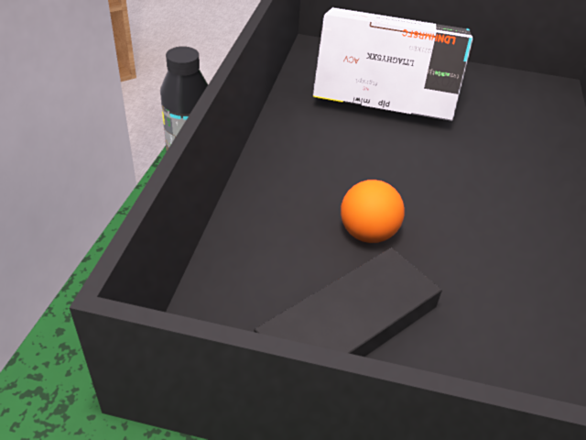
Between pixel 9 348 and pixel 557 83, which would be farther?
pixel 9 348

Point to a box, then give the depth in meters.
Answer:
[391,63], 0.673 meters

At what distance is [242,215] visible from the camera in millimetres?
583

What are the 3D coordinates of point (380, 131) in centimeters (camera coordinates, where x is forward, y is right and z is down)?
(69.5, 9.9, -10.0)

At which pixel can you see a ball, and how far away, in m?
(372, 211), 0.528 m

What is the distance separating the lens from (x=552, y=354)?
49.0 centimetres

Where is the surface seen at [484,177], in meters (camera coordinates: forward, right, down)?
(0.646, 0.201, -0.045)

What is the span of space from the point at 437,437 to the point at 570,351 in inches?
7.69

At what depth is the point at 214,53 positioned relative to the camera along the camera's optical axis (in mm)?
2375

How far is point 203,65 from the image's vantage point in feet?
7.57

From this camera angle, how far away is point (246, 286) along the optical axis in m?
0.52

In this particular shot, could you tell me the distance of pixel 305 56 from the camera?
806 millimetres

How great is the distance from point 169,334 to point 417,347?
22.1 cm

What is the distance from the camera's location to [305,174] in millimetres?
632

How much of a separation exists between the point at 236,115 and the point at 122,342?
0.30m

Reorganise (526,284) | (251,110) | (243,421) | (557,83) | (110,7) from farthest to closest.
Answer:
(110,7) → (557,83) → (251,110) → (526,284) → (243,421)

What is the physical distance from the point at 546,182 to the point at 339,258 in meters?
0.25

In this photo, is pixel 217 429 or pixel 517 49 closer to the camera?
pixel 217 429

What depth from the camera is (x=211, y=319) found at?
0.49 m
